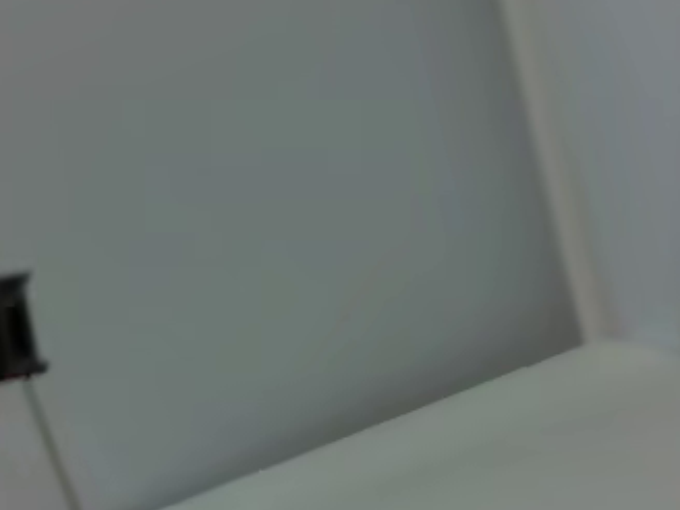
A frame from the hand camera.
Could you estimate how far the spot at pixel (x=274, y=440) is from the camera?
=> From the lens, the spot at pixel (x=274, y=440) is about 85.0 centimetres away.
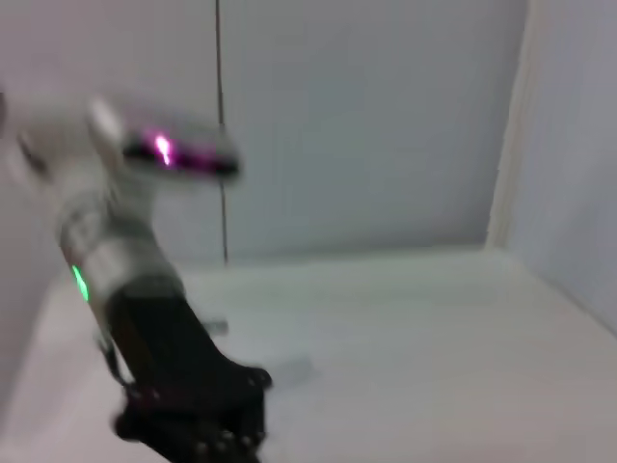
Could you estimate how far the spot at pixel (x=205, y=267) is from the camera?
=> From the lens, the spot at pixel (x=205, y=267) is about 74.2 centimetres away.
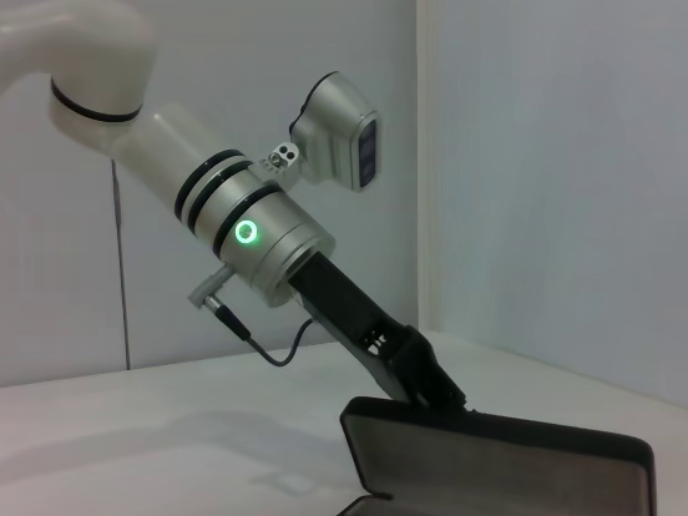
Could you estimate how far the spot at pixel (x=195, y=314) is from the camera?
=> From the lens, the spot at pixel (x=195, y=314) is about 86.6 centimetres away.
